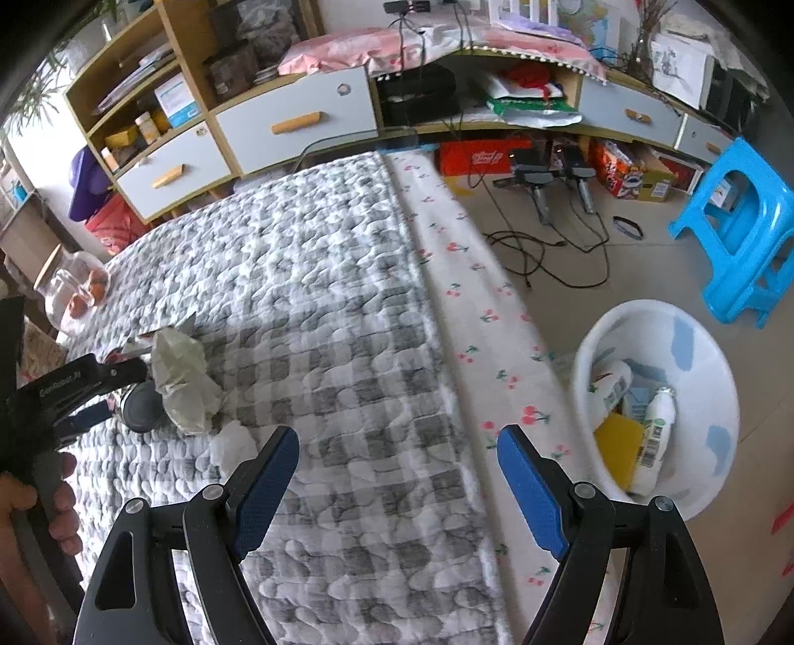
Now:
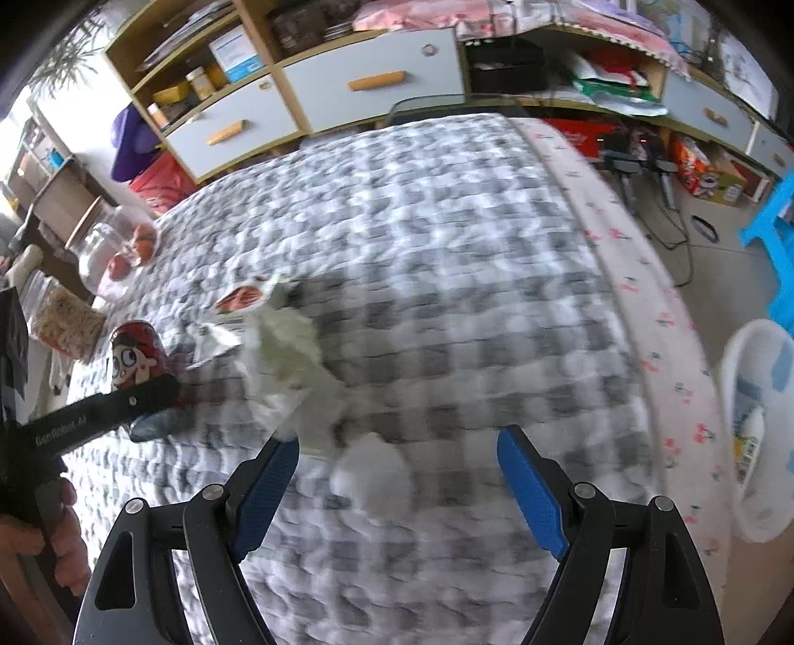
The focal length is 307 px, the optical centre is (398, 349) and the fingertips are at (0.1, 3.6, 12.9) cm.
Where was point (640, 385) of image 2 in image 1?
[449, 374]
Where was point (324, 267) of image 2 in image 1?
[218, 304]
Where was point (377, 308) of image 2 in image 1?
[247, 333]
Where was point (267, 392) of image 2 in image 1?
[161, 387]
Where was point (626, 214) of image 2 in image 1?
[471, 227]
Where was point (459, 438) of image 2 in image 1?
[291, 422]
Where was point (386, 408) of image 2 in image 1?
[247, 403]
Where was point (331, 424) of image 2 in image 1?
[210, 415]
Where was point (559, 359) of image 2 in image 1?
[370, 359]
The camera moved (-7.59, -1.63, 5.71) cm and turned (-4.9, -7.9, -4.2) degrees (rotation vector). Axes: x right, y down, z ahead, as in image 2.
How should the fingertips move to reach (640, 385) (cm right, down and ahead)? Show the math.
Same point in image 1: (449, 374)
Lens distortion: too large to triangulate
Depth by eye: about 13.0 cm
Right of the camera: about 13.4 cm
Down from the camera: about 2.0 cm
Offset = (right, down, depth) - fingertips = (13.4, 2.0, 13.0) - (0.1, 3.6, 12.9) = (13.3, -1.6, 0.1) cm
Would the fingertips close on that exact spot? no
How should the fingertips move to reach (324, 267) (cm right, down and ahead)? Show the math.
Same point in image 1: (218, 304)
Lens distortion: too large to triangulate
Depth by eye: about 20.9 cm
Right of the camera: about -5.3 cm
Down from the camera: about -5.9 cm
Offset = (right, down, depth) - fingertips = (-5.3, -5.9, 20.9) - (0.1, 3.6, 12.9) = (-5.4, -9.5, 8.0) cm
Would the fingertips close on that exact spot? no
